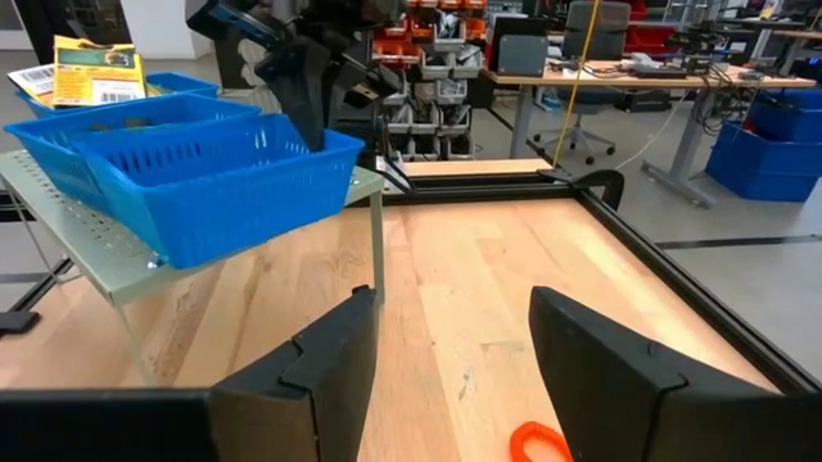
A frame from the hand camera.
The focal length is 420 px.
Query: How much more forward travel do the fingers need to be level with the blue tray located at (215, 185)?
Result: 12.8 centimetres
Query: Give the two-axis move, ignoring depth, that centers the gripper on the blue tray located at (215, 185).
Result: left 12.1 centimetres, up 0.1 centimetres
